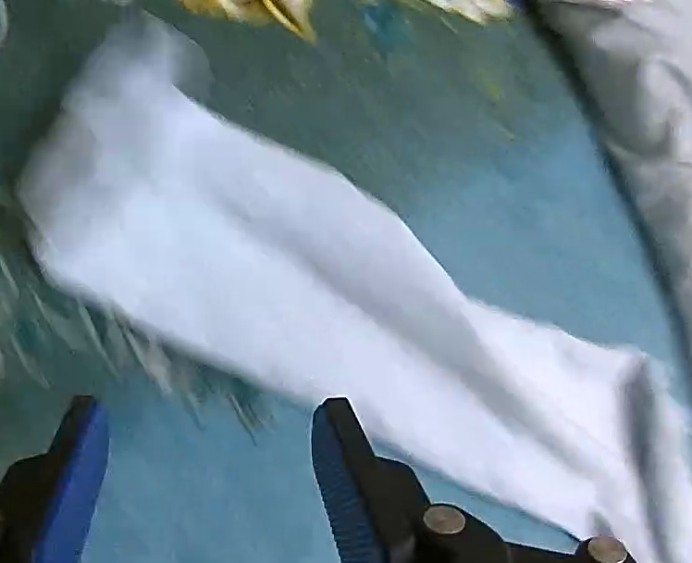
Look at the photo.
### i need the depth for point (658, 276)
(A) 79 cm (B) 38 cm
B

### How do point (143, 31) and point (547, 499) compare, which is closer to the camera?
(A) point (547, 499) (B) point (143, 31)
B

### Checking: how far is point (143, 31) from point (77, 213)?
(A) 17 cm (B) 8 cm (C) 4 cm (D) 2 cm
B

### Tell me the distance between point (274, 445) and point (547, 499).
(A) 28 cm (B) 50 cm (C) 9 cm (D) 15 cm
D

